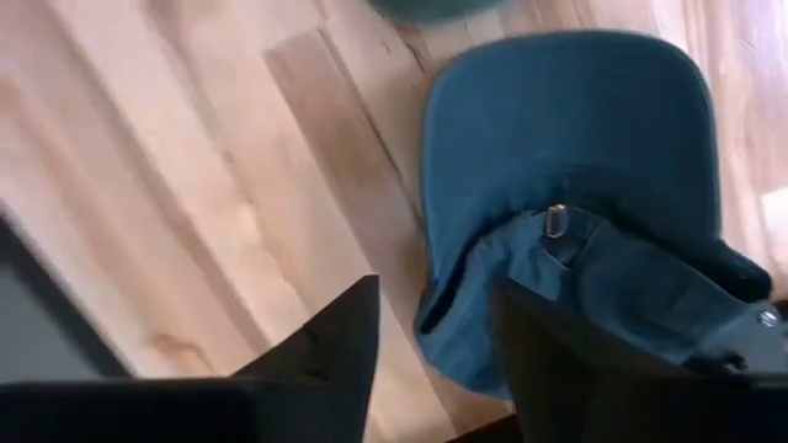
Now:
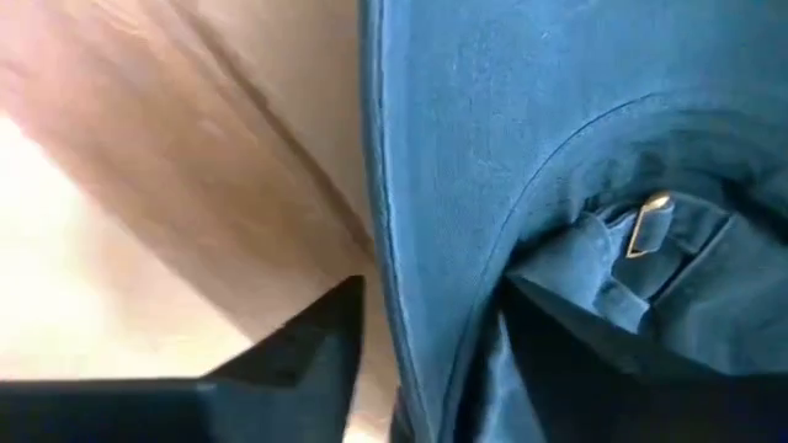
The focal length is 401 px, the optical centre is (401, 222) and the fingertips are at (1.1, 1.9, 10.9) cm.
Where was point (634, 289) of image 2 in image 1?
[553, 254]
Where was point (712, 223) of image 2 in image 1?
[592, 223]
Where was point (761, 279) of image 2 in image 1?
[626, 258]
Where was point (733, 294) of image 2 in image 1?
[611, 265]
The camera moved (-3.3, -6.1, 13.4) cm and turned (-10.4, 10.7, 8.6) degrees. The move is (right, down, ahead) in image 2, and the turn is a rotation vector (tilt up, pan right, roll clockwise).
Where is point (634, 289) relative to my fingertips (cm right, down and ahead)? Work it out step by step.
Same point in image 1: (553, 254)
Lens distortion: small
Corrected for the turn = (553, 254) rotated by (10.4, -10.7, -8.6) degrees = (470, 165)
Shift in x = 470 - 634 = -164 px
Pixels from centre = 470 - 401 = 69 px
Depth = (focal length * move right - pixels from centre * move ahead) / shift = (401 * (-3.3) - 69 * 13.4) / (-164) = (-1323.3 - 924.6) / (-164) = -2247.9 / (-164) = 13.7 cm
Right of the camera = (x - centre x) * depth / focal length = (634 - 401) * 13.7 / 401 = 8.0 cm
Down from the camera = (y - centre y) * depth / focal length = (289 - 222) * 13.7 / 401 = 2.3 cm
From the fingertips = (right, down, depth) - fingertips = (8.0, 2.3, 13.7) - (1.1, 1.9, 10.9) = (6.9, 0.4, 2.8) cm
Between the fingers? no
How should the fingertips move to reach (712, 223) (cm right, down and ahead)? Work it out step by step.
Same point in image 1: (592, 223)
Lens distortion: small
Corrected for the turn = (592, 223) rotated by (10.4, -10.7, -8.6) degrees = (503, 130)
Shift in x = 503 - 712 = -209 px
Pixels from centre = 503 - 401 = 102 px
Depth = (focal length * move right - pixels from centre * move ahead) / shift = (401 * (-3.3) - 102 * 13.4) / (-209) = (-1323.3 - 1366.8) / (-209) = -2690.1 / (-209) = 12.9 cm
Right of the camera = (x - centre x) * depth / focal length = (712 - 401) * 12.9 / 401 = 10.0 cm
Down from the camera = (y - centre y) * depth / focal length = (223 - 222) * 12.9 / 401 = 0.0 cm
From the fingertips = (right, down, depth) - fingertips = (10.0, 0.0, 12.9) - (1.1, 1.9, 10.9) = (8.9, -1.9, 2.0) cm
Between the fingers? no
